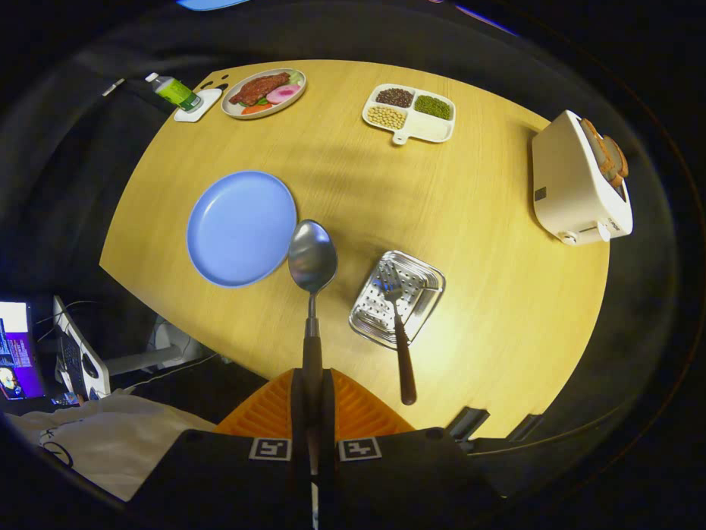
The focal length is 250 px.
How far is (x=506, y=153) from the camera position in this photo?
34.5cm

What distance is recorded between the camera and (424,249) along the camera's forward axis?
33.4cm

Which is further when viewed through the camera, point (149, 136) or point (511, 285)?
point (149, 136)

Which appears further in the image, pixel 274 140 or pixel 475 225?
pixel 274 140

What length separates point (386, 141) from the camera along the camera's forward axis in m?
0.365

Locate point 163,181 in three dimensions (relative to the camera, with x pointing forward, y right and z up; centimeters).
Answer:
(39.9, -40.4, 22.1)

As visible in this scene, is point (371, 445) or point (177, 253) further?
point (177, 253)

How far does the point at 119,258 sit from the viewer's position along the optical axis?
0.391m

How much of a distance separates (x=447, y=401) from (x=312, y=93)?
68.5cm

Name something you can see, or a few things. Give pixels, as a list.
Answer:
- wire cutlery holder (423,278)
- steel spoon (313,260)

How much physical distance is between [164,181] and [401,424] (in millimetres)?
603

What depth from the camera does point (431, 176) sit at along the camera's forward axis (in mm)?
349

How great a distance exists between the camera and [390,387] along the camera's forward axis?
311 millimetres

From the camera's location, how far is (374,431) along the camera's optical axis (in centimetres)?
7.6

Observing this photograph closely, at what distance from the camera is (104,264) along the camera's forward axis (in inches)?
15.71

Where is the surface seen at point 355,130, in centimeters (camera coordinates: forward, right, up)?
(37.4, 1.3, 26.8)

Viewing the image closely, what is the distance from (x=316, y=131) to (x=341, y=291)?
12.55 inches

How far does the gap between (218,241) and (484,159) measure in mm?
479
